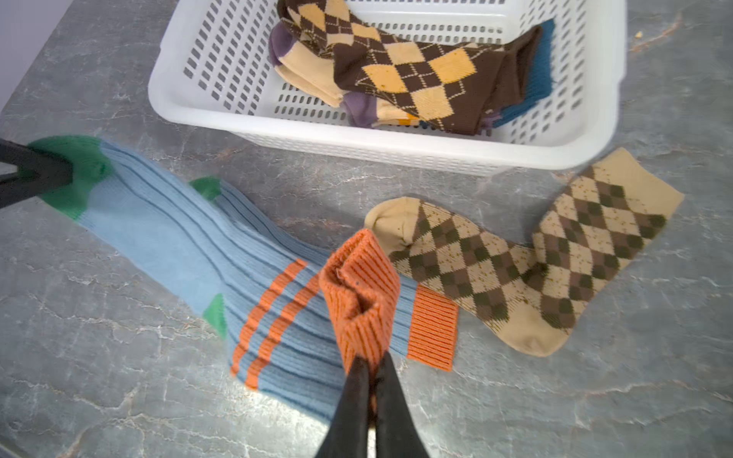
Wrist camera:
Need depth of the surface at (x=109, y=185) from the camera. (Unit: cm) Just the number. 17.7
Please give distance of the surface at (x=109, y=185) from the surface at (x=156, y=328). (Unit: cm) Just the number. 16.8
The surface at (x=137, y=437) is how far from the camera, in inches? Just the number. 10.1
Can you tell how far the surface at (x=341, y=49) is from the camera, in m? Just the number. 0.261
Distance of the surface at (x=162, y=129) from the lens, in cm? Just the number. 34.2
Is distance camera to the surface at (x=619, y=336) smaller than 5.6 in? no
